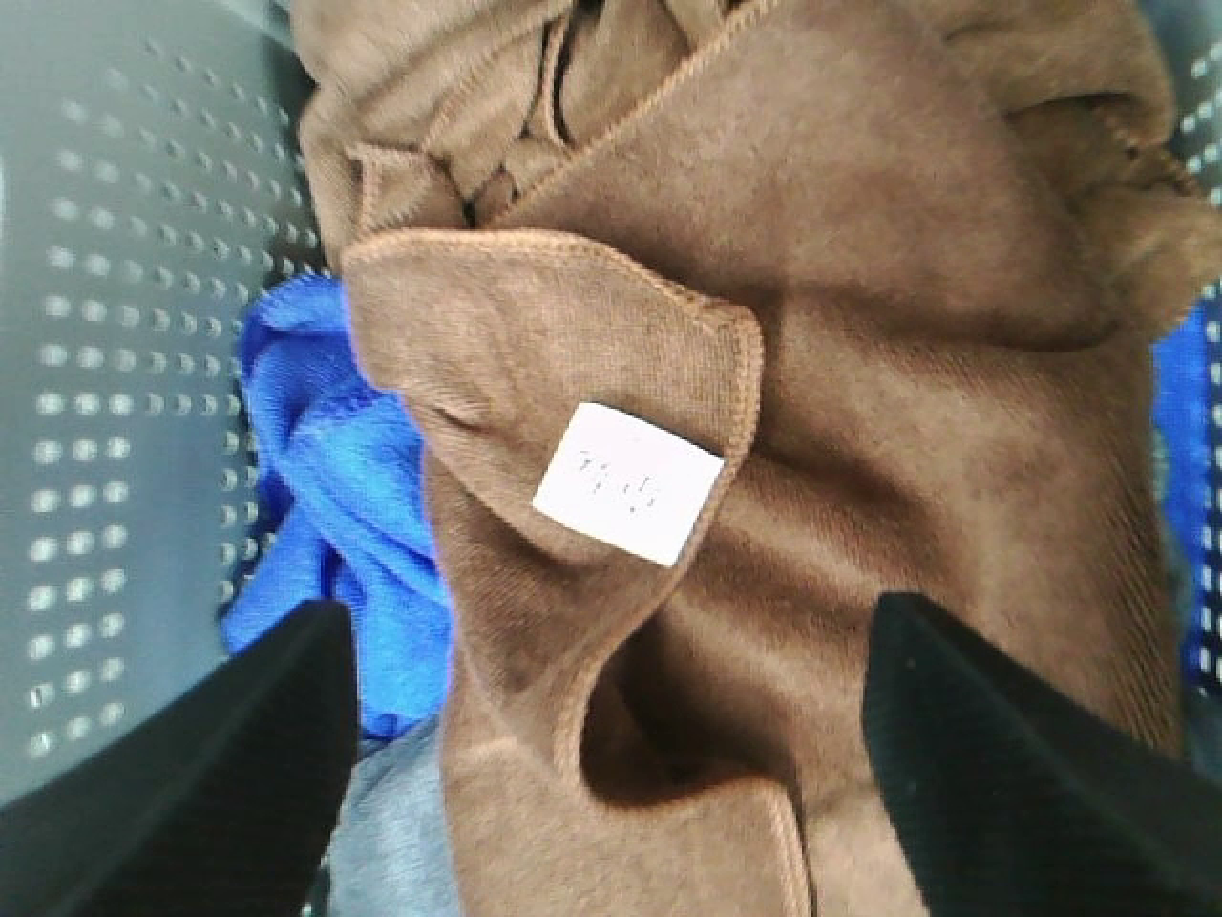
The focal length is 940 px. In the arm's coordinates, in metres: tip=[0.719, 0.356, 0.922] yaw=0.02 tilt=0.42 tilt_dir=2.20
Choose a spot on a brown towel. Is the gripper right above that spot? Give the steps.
Brown towel: at (871, 247)
Spot straight below the gripper: (685, 566)
Gap right in the image ≈ 0.036 m
Gap up in the image ≈ 0.069 m
Image right, in the arm's axes = (cos(yaw), sin(yaw)) = (cos(0.02), sin(0.02)) = (1.000, 0.020)
Image up, in the arm's axes = (-sin(yaw), cos(yaw)) = (-0.020, 1.000)
Move = gap right × image right + gap up × image up = 0.036 × (1.000, 0.020) + 0.069 × (-0.020, 1.000) = (0.035, 0.070) m
Goal = tip + move = (0.719, 0.356) + (0.035, 0.070) = (0.754, 0.426) m
Distance to move = √(0.035² + 0.070²) = 0.078 m
Lined up (within 0.02 m)? 0.078 ≥ 0.02, so no
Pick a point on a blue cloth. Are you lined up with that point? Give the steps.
Blue cloth: at (337, 440)
Spot straight below the gripper: (685, 566)
Gap right in the image ≈ -0.090 m
Gap up in the image ≈ 0.022 m
Image right, in the arm's axes = (cos(yaw), sin(yaw)) = (cos(0.02), sin(0.02)) = (1.000, 0.020)
Image up, in the arm's axes = (-sin(yaw), cos(yaw)) = (-0.020, 1.000)
Move = gap right × image right + gap up × image up = -0.090 × (1.000, 0.020) + 0.022 × (-0.020, 1.000) = (-0.090, 0.020) m
Goal = tip + move = (0.719, 0.356) + (-0.090, 0.020) = (0.629, 0.376) m
Distance to move = √((-0.090)² + 0.020²) = 0.092 m
Lined up (within 0.02 m)? 0.092 ≥ 0.02, so no
